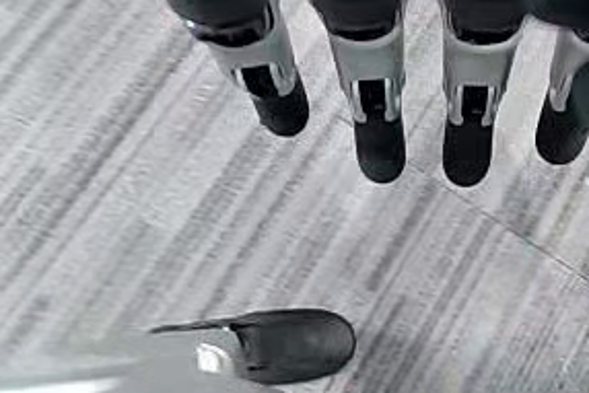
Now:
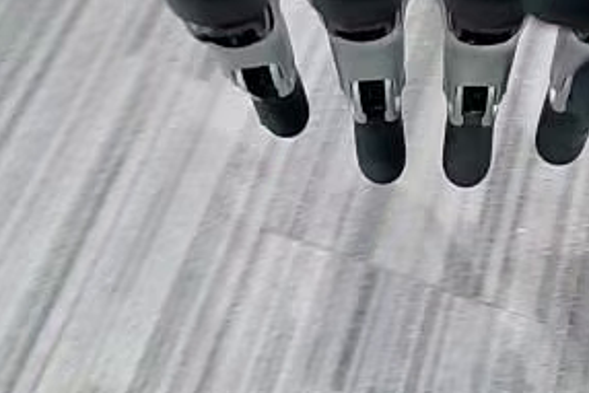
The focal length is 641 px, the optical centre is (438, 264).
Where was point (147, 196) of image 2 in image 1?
hidden
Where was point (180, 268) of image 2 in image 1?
[250, 133]
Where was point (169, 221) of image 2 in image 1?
hidden
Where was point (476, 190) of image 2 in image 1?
hidden
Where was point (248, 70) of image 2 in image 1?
on the gripper
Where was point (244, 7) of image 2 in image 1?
on the gripper
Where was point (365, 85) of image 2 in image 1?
on the gripper
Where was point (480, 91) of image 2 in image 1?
on the gripper
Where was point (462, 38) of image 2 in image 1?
on the gripper
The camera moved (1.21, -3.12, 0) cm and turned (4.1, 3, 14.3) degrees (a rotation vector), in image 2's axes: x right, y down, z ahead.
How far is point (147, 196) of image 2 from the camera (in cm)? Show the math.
In image 1: hidden, so can't triangulate
Estimated depth ≈ 57.3 cm
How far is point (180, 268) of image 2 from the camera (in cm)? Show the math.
In image 1: (250, 133)
Lens distortion: small
Corrected for the turn = (250, 133) rotated by (-4.1, -3, -14.3) degrees = (194, 233)
Parallax in y = 233 - 268 = -35 px
Pixels from centre = 233 - 264 = -31 px
Depth = (focal length × move down - pixels from centre × move ahead) / parallax = (641 × (-3.12) - (-31) × 0) / (-35) = (-1999.92 - 0) / (-35) = -1999.92 / (-35) = 57.1 cm
